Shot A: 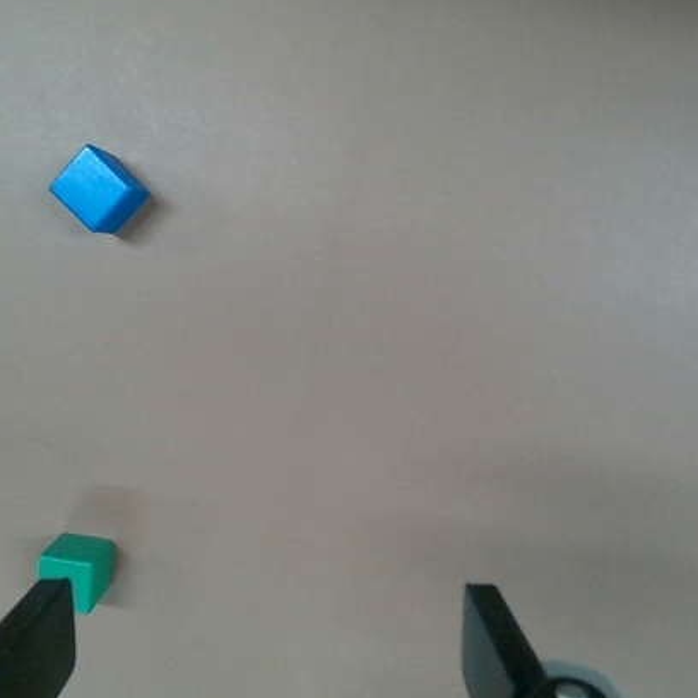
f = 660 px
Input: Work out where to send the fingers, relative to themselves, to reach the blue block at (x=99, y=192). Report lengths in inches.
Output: left 6.2; up 5.8; forward 14.9
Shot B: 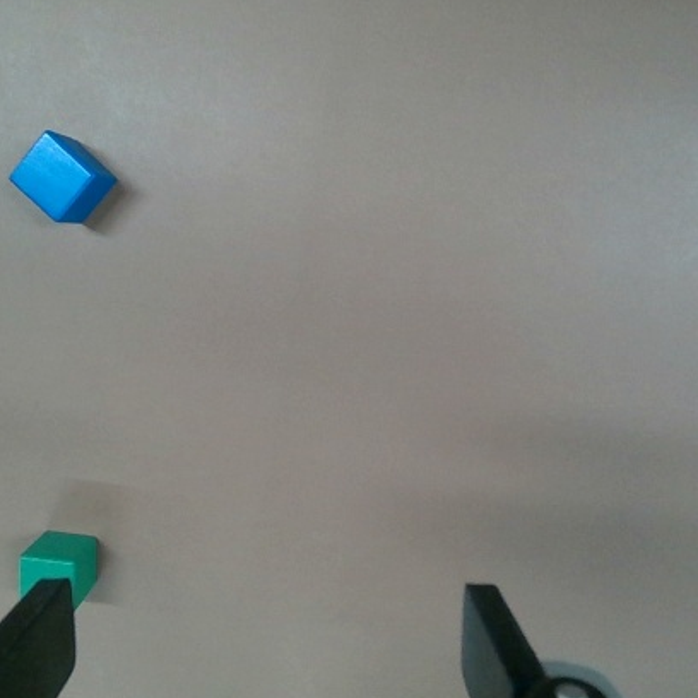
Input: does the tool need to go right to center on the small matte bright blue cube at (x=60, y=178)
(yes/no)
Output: No.
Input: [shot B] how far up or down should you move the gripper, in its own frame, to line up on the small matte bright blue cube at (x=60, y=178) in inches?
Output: up 6.1
